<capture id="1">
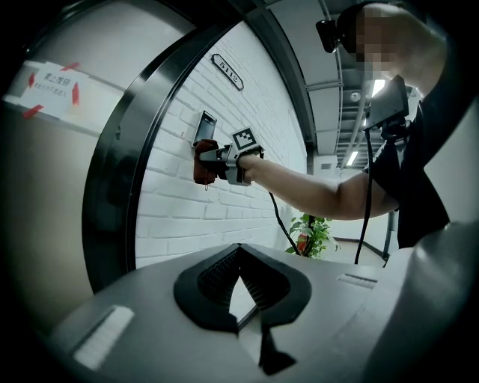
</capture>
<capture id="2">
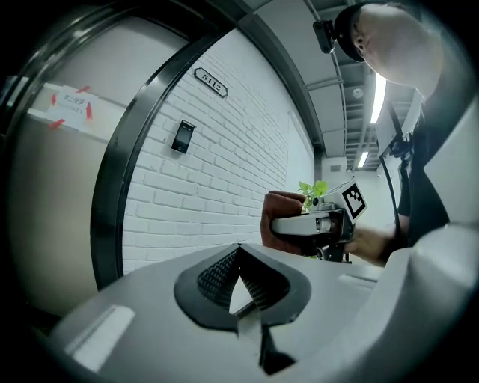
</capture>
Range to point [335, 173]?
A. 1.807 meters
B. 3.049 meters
B.

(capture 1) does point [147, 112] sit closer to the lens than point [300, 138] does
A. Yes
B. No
A.

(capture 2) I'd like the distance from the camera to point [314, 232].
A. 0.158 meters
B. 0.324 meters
A.

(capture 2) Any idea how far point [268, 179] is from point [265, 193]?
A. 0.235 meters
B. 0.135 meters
B.

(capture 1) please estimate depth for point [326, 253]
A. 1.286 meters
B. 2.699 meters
B.

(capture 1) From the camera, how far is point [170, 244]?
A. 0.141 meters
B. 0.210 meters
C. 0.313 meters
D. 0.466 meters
C.

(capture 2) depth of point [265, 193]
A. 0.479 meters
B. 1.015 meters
B.

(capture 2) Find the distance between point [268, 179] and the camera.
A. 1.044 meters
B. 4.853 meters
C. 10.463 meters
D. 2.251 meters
A.

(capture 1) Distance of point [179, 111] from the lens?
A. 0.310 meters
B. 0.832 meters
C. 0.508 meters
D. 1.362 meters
A.

